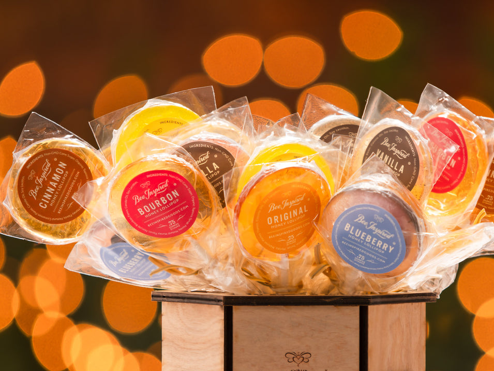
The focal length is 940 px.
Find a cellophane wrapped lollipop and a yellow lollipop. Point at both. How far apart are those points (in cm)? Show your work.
Cellophane wrapped lollipop: pixel (462, 162), depth ≈ 53.6 cm
Yellow lollipop: pixel (284, 155), depth ≈ 52.9 cm
Difference in the image plane ≈ 10.2 cm
Depth difference = 53.6 − 52.9 = 0.7 cm
Total distance = √(difference in the image plane² + depth difference²) = √(10.2² + 0.7²) = 10.2 cm
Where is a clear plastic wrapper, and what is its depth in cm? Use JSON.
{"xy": [128, 264], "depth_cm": 55.1}
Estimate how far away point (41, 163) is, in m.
0.54
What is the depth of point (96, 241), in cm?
54.7
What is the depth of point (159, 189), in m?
0.51
